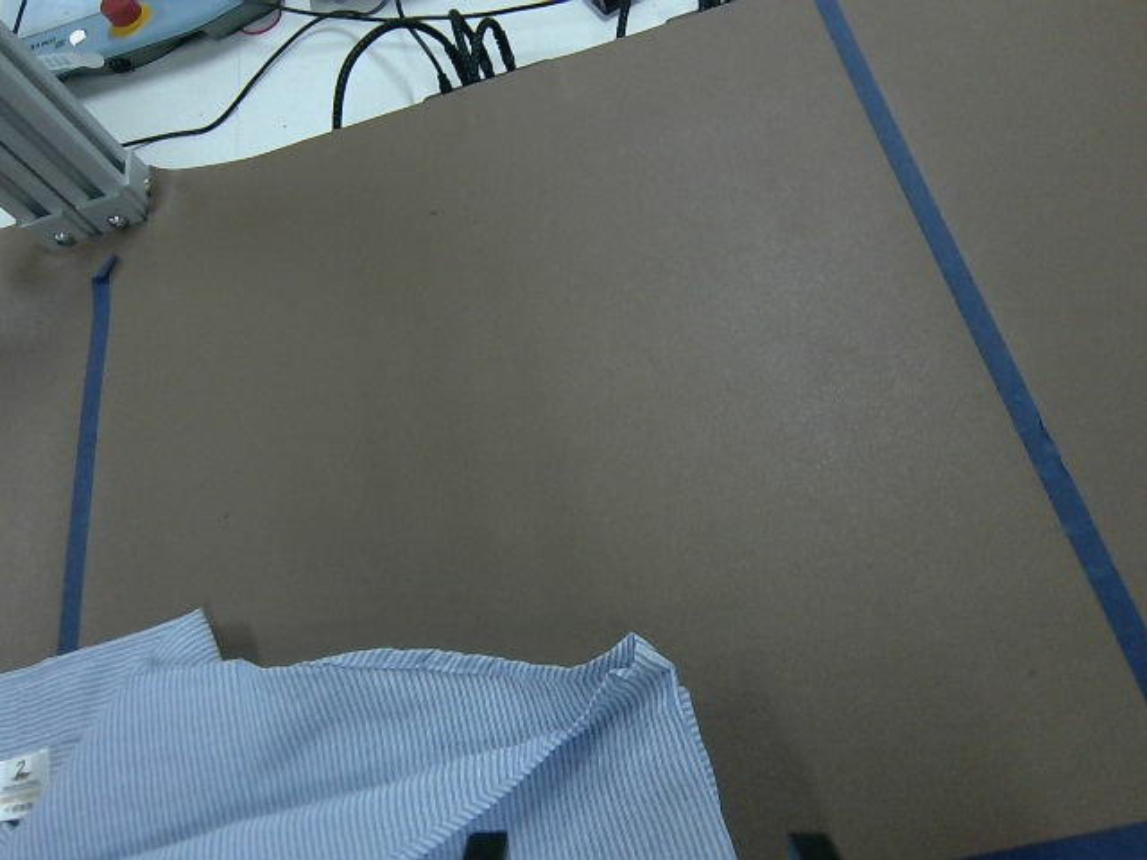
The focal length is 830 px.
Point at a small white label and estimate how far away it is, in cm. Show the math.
Position in the image: (25, 771)
Edge pixels: (25, 755), (25, 816)
Span in the image = 816 - 755 = 61 px
Actual span: about 2.3 cm
Depth = focal length * actual span / span in the image = 830 * 2.3 / 61 = 31.3 cm
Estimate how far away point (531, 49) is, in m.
0.601
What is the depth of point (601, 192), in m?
0.394
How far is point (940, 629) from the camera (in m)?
0.280
